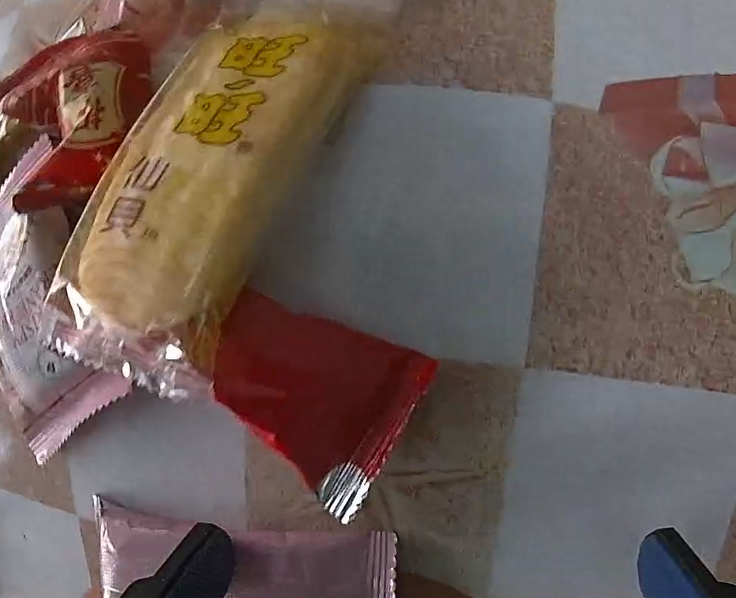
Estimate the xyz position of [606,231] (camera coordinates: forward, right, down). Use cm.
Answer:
(10.0, 5.2, -1.7)

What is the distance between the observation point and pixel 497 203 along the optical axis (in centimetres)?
10.4

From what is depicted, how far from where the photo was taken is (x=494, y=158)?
103 millimetres

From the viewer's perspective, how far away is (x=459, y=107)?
0.104 meters

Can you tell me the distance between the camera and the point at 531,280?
10.3cm

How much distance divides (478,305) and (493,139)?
0.038 metres

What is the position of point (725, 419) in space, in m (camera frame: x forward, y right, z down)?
(0.094, 0.088, 0.027)

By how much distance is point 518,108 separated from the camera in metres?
0.102

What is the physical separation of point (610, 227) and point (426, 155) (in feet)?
0.145

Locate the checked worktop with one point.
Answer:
(650, 340)

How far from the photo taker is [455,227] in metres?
0.105

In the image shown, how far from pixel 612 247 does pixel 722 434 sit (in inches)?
2.19

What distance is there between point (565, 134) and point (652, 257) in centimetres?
3.5

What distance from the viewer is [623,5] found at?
9.6 cm

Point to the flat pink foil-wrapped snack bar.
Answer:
(271, 596)

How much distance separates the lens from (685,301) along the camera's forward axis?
97 millimetres
